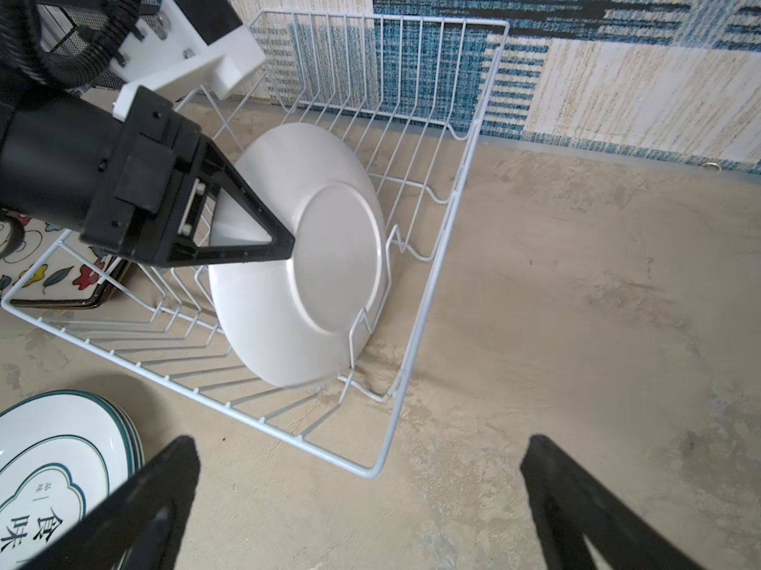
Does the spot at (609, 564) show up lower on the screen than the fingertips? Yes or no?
Yes.
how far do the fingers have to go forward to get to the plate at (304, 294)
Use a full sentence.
For the fingertips to be even with the plate at (304, 294), the arm must advance 5.5 in.
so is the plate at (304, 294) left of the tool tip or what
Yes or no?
Yes.
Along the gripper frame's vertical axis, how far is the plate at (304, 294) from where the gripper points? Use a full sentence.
The up/down offset of the plate at (304, 294) from the tool axis, in the gripper's frame, is 1.3 in down.
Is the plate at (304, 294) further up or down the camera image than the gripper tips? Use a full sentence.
The plate at (304, 294) is further up in the camera image.
